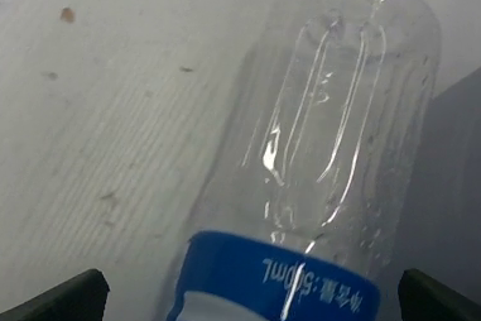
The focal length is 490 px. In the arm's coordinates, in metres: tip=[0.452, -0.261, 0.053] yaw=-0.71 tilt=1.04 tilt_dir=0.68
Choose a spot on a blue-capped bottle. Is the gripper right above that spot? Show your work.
Blue-capped bottle: pixel (269, 312)
Spot straight below the gripper: (246, 303)
Error right in the picture ≈ 0.001 m
Error up in the picture ≈ -0.003 m
Picture right, in the arm's axes = (cos(yaw), sin(yaw)) = (cos(-0.71), sin(-0.71)) = (0.758, -0.652)
Picture up, in the arm's axes = (-sin(yaw), cos(yaw)) = (0.652, 0.758)
Move = error right · picture right + error up · picture up = 0.001 · (0.758, -0.652) + (-0.003) · (0.652, 0.758) = (-0.001, -0.003) m
New position = tip + move = (0.452, -0.261) + (-0.001, -0.003) = (0.451, -0.264) m
Distance to move = √((-0.001)² + (-0.003)²) = 0.003 m
Lined up (within 0.02 m)? 0.003 < 0.02, so yes
